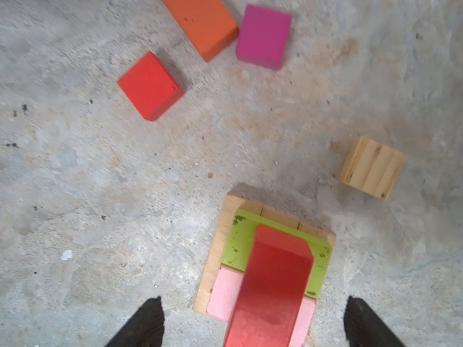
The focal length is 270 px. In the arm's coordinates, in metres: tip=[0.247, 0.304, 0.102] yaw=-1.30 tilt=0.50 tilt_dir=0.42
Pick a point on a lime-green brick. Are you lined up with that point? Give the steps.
Lime-green brick: pixel (241, 236)
Where the gripper would land: (255, 280)
Gap right in the picture ~ -0.010 m
Gap up in the picture ~ 0.011 m
Picture right, in the arm's axes = (cos(yaw), sin(yaw)) = (cos(-1.30), sin(-1.30)) = (0.267, -0.964)
Picture up, in the arm's axes = (-sin(yaw), cos(yaw)) = (0.964, 0.267)
Move = gap right * picture right + gap up * picture up = -0.010 * (0.267, -0.964) + 0.011 * (0.964, 0.267) = (0.008, 0.013) m
New position = tip + move = (0.247, 0.304) + (0.008, 0.013) = (0.255, 0.317) m
Length of the move = sqrt(0.008**2 + 0.013**2) = 0.015 m
Lined up (within 0.02 m)? 0.015 < 0.02, so yes
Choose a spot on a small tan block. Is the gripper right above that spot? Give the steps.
Small tan block: pixel (373, 165)
Where the gripper would land: (255, 280)
Gap right in the picture ~ 0.072 m
Gap up in the picture ~ 0.049 m
Picture right, in the arm's axes = (cos(yaw), sin(yaw)) = (cos(-1.30), sin(-1.30)) = (0.267, -0.964)
Picture up, in the arm's axes = (-sin(yaw), cos(yaw)) = (0.964, 0.267)
Move = gap right * picture right + gap up * picture up = 0.072 * (0.267, -0.964) + 0.049 * (0.964, 0.267) = (0.066, -0.056) m
New position = tip + move = (0.247, 0.304) + (0.066, -0.056) = (0.313, 0.248) m
Length of the move = sqrt(0.066**2 + (-0.056)**2) = 0.087 m
Lined up (within 0.02 m)? 0.087 >= 0.02, so no
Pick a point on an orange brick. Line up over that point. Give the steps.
Orange brick: pixel (193, 3)
Where the gripper would land: (255, 280)
Gap right in the picture ~ -0.042 m
Gap up in the picture ~ 0.148 m
Picture right, in the arm's axes = (cos(yaw), sin(yaw)) = (cos(-1.30), sin(-1.30)) = (0.267, -0.964)
Picture up, in the arm's axes = (-sin(yaw), cos(yaw)) = (0.964, 0.267)
Move = gap right * picture right + gap up * picture up = -0.042 * (0.267, -0.964) + 0.148 * (0.964, 0.267) = (0.131, 0.080) m
New position = tip + move = (0.247, 0.304) + (0.131, 0.080) = (0.378, 0.384) m
Length of the move = sqrt(0.131**2 + 0.080**2) = 0.153 m
Already lined up (within 0.02 m)? 0.153 >= 0.02, so no
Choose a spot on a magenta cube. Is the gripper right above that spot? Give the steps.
Magenta cube: pixel (264, 28)
Where the gripper would land: (255, 280)
Gap right in the picture ~ 0.004 m
Gap up in the picture ~ 0.131 m
Picture right, in the arm's axes = (cos(yaw), sin(yaw)) = (cos(-1.30), sin(-1.30)) = (0.267, -0.964)
Picture up, in the arm's axes = (-sin(yaw), cos(yaw)) = (0.964, 0.267)
Move = gap right * picture right + gap up * picture up = 0.004 * (0.267, -0.964) + 0.131 * (0.964, 0.267) = (0.127, 0.031) m
New position = tip + move = (0.247, 0.304) + (0.127, 0.031) = (0.374, 0.335) m
Length of the move = sqrt(0.127**2 + 0.031**2) = 0.131 m
Lined up (within 0.02 m)? 0.131 >= 0.02, so no
